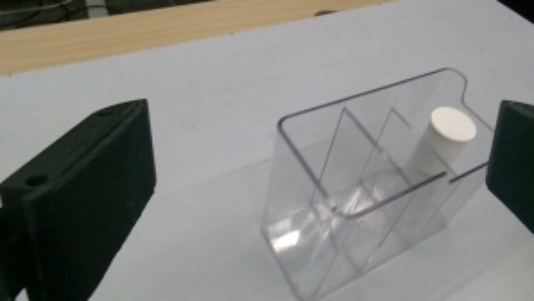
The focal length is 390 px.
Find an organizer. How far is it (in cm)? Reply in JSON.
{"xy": [355, 230], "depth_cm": 16.7}
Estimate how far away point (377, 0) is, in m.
0.55
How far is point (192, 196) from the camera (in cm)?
27.0
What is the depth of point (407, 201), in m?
0.18
